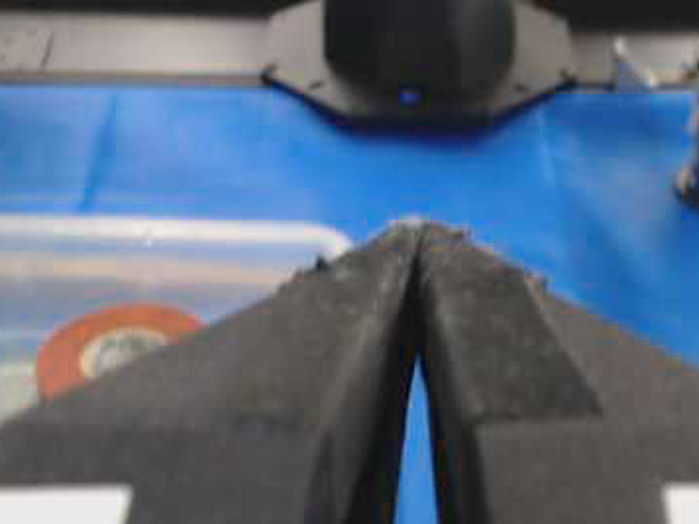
[request] I want to know how far pixel 538,354 is from the camera. A rough figure will do.
[reply] 108 millimeters.
[request] I want to know how far pixel 676,256 is from the camera. A rough figure will do.
[reply] 609 millimeters.
[request] I want to know how far pixel 326,297 is from the camera. A rough figure will do.
[reply] 127 millimeters.
[request] I want to know how far pixel 372,301 is from the camera. A rough figure will do.
[reply] 127 millimeters.
[request] I want to know how far pixel 299,442 is from the camera. A rough figure will do.
[reply] 92 millimeters.
[request] I want to know how far pixel 89,252 is from the camera. A rough figure will do.
[reply] 550 millimeters.
[request] What's the camera's distance to pixel 262,420? A rough figure will do.
[reply] 93 millimeters.
